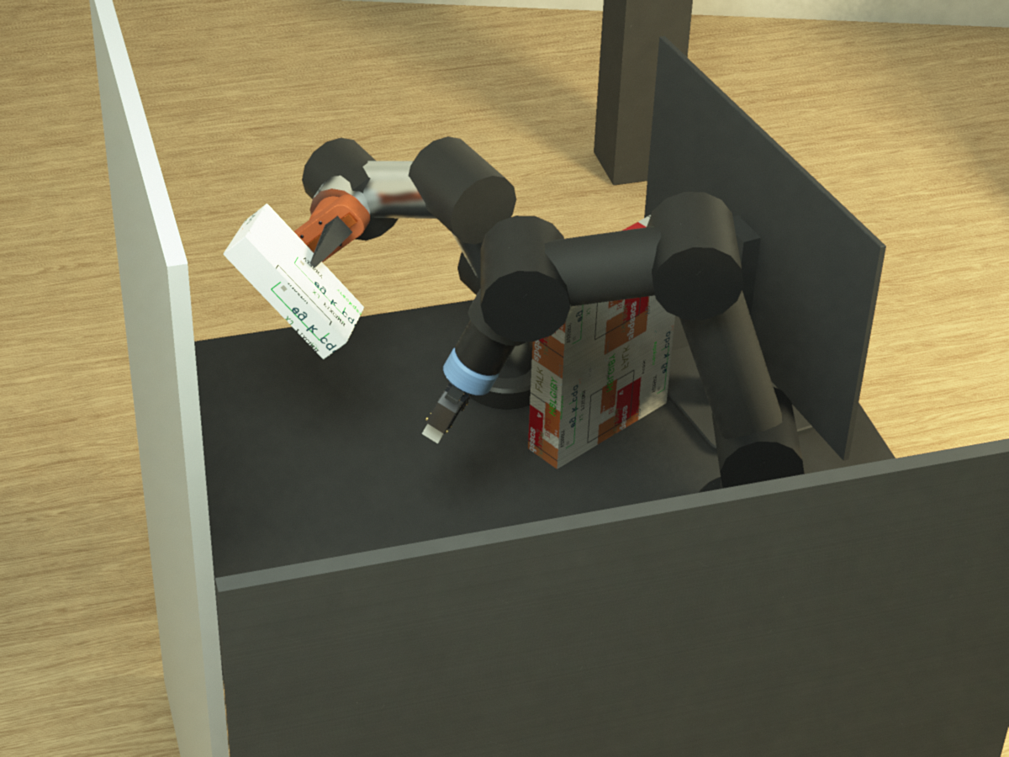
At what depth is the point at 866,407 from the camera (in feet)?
12.66

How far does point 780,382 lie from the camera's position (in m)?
2.66

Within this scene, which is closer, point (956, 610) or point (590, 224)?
point (956, 610)

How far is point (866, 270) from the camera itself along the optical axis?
7.859 feet

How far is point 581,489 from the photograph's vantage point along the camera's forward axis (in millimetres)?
2642

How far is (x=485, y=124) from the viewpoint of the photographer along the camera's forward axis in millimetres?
4605

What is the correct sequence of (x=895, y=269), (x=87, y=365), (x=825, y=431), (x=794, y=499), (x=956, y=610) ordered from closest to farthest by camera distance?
(x=794, y=499) < (x=956, y=610) < (x=825, y=431) < (x=87, y=365) < (x=895, y=269)

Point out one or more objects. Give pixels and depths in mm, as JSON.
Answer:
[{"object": "monitor", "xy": [780, 250], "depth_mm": 2569}]

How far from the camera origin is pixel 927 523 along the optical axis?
2.25 meters

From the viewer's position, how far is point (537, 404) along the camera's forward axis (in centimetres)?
264.1

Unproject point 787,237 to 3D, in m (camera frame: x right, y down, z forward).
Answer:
(0.351, -0.175, 2.545)

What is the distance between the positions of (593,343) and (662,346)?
0.15 m

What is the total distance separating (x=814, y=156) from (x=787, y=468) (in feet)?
7.18

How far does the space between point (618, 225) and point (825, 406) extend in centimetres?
178.4

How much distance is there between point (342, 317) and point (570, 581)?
512mm

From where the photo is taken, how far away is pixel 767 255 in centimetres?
260.3

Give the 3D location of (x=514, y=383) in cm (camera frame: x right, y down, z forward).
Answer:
(1.3, 0.6, 275.2)

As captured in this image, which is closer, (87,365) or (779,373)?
(779,373)
